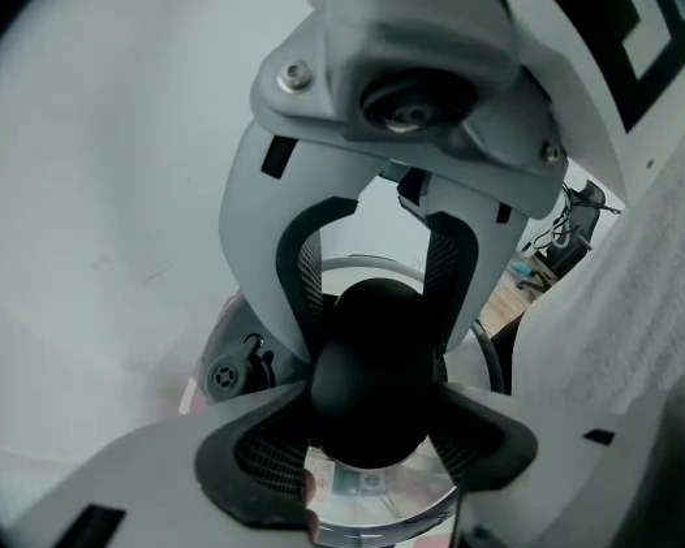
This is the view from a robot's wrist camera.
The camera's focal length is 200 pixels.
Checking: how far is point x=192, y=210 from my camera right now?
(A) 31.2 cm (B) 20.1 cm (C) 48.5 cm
(A) 31.2 cm
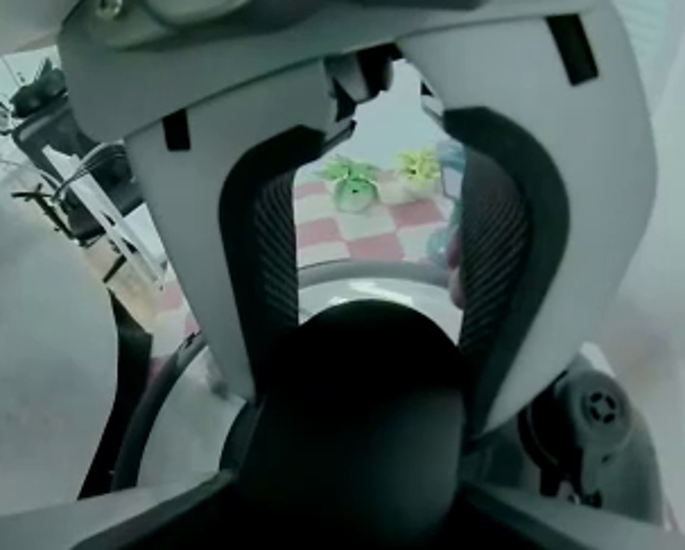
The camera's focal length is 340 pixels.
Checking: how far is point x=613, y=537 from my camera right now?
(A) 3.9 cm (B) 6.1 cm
(A) 3.9 cm
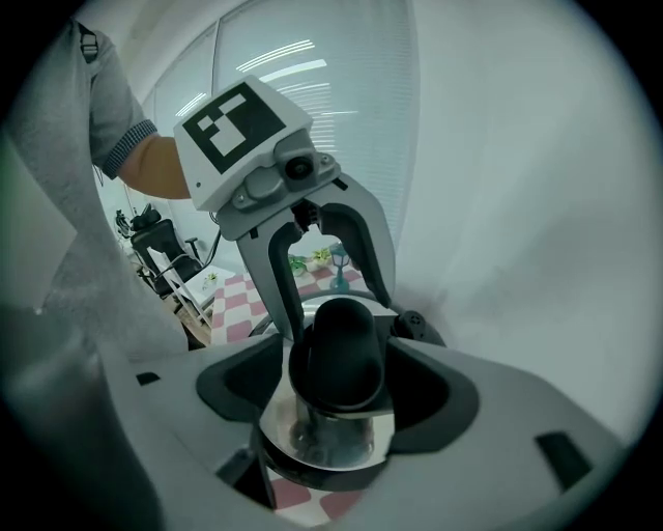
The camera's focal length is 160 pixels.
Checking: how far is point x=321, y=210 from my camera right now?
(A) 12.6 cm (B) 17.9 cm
(A) 12.6 cm
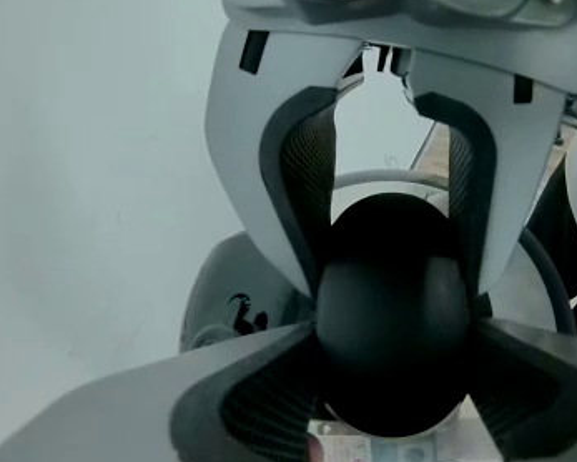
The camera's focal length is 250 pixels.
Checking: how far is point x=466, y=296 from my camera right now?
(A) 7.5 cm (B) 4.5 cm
(A) 7.5 cm
